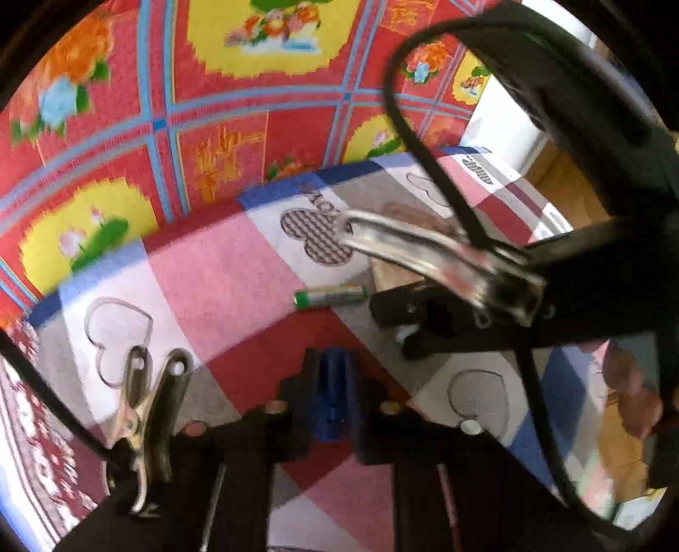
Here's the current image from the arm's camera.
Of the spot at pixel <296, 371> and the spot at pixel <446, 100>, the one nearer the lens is the spot at pixel <296, 371>.
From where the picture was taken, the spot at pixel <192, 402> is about 11cm away.
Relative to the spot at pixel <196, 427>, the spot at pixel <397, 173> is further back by 18cm.
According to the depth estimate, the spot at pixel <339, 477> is 10cm from the camera.
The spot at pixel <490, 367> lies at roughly 15cm from the camera.
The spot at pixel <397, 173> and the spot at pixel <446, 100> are 15cm apart.
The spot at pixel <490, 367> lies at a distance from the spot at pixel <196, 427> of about 17cm.
